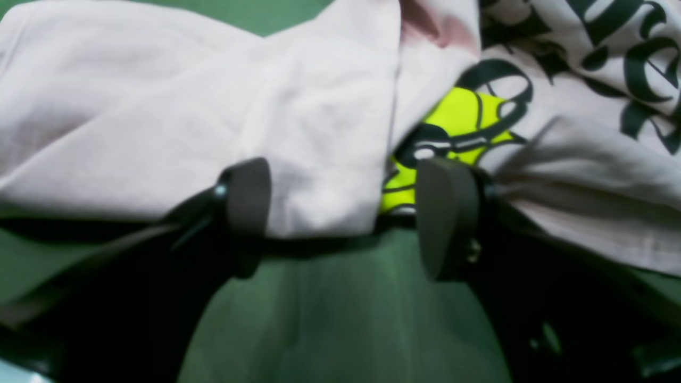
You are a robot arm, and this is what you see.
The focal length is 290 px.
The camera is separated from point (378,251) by 14.5 centimetres.
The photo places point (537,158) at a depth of 13.5 centimetres.
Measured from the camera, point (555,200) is 14.8 centimetres away.
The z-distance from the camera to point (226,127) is 14.7 centimetres.
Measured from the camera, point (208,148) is 14.5 centimetres away.
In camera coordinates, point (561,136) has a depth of 12.9 centimetres.
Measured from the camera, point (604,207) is 14.6 centimetres away.
